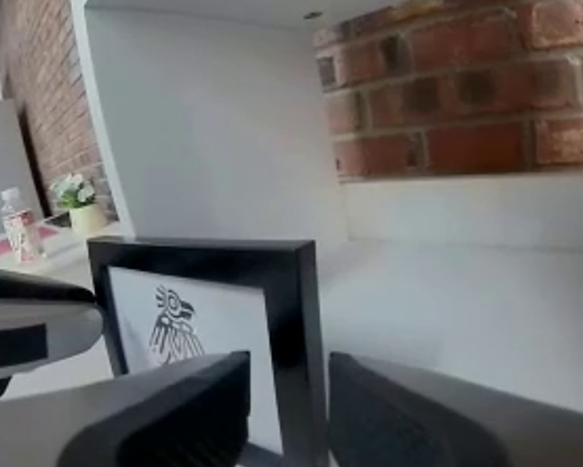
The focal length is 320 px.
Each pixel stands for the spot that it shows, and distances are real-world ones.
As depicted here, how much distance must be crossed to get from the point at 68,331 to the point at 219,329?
0.085m

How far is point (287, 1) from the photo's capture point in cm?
19.5

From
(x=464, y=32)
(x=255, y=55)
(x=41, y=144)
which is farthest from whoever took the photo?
(x=41, y=144)

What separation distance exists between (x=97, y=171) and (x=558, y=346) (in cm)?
120.7

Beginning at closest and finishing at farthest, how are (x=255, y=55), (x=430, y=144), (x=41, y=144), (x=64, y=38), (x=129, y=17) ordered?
1. (x=129, y=17)
2. (x=255, y=55)
3. (x=430, y=144)
4. (x=64, y=38)
5. (x=41, y=144)

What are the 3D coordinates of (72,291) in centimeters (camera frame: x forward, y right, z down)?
(18.2, -14.0, 4.0)

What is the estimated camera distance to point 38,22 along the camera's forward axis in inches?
39.58

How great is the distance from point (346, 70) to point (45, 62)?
1450 mm

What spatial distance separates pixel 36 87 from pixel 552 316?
1964mm

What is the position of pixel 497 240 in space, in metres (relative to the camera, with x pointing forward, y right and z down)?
(0.265, 0.189, 0.010)

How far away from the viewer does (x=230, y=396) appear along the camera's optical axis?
98 millimetres

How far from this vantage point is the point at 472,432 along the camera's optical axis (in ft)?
0.188

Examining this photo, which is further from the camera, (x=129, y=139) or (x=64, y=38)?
(x=64, y=38)

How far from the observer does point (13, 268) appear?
63.6 cm

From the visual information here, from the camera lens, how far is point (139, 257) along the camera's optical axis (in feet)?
0.514

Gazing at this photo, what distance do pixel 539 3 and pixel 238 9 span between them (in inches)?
11.55

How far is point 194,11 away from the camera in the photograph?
7.05 inches

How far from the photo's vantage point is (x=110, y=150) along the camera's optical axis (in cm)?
15.9

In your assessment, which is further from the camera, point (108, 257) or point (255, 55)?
point (255, 55)

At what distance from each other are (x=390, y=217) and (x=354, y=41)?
0.226m

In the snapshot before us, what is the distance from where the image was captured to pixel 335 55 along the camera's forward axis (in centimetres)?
37.3

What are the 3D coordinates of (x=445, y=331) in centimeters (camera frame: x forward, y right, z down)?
(19.1, 9.7, 6.4)
